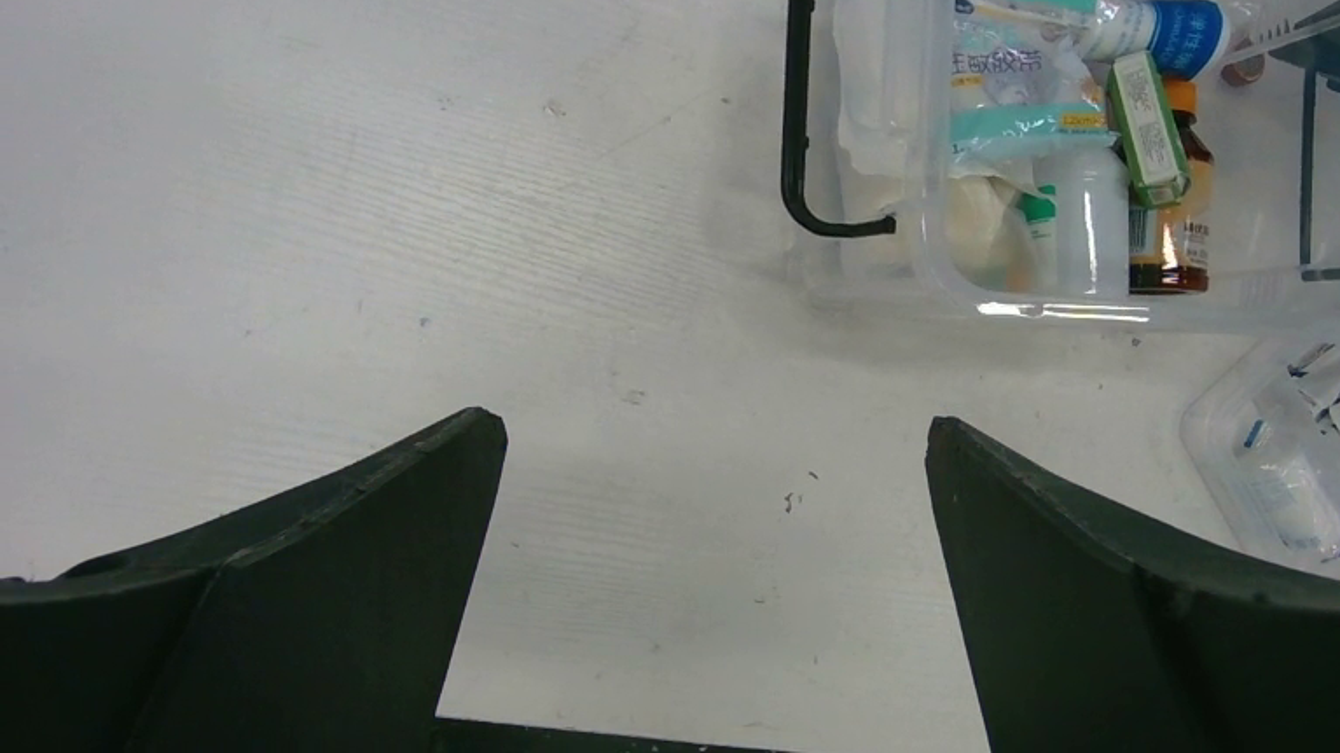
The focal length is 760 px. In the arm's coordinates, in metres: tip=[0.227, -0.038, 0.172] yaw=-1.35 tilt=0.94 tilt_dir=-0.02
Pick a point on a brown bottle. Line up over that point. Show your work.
Brown bottle: at (1169, 229)
Spot straight below the gripper: (603, 388)
Offset right in the image ~ 0.242 m
Offset up in the image ~ 0.072 m
Image right, in the arm's axes = (cos(yaw), sin(yaw)) = (cos(-1.35), sin(-1.35)) = (0.219, -0.976)
Image up, in the arm's axes = (-sin(yaw), cos(yaw)) = (0.976, 0.219)
Move = offset right * image right + offset up * image up = 0.242 * (0.219, -0.976) + 0.072 * (0.976, 0.219) = (0.123, -0.220) m
New position = tip + move = (0.227, -0.038) + (0.123, -0.220) = (0.350, -0.258) m
Length of the move = sqrt(0.123**2 + (-0.220)**2) = 0.252 m
Lined up before the move (within 0.02 m)? 0.252 >= 0.02, so no
